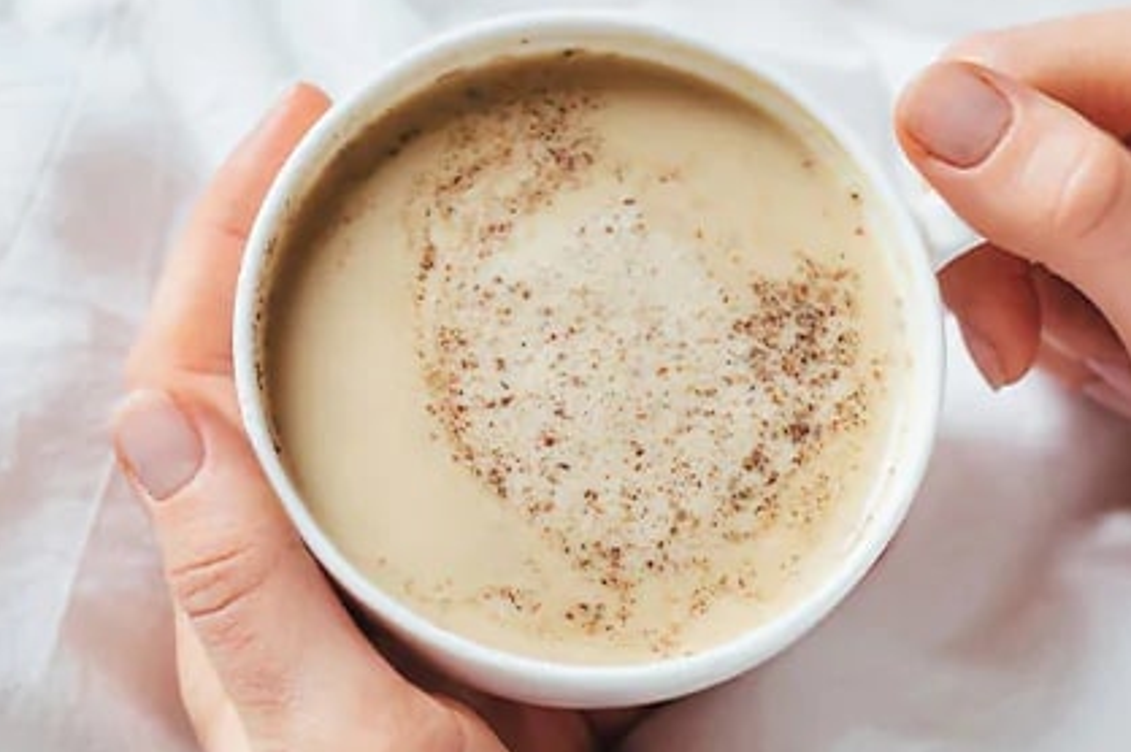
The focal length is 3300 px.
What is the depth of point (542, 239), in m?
0.477
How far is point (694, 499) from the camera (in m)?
0.476
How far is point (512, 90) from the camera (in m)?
0.481
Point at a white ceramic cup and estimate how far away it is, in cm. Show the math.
Position in the image: (710, 74)
Edge pixels: (404, 55), (786, 645)
Size in the image = √((786 - 404)² + (645 - 55)²) = 703 px
Actual size ≈ 10.0 cm
Distance from the camera = focal length × actual size / size in the image = 3300 × 10.0 / 703 = 46.9 cm
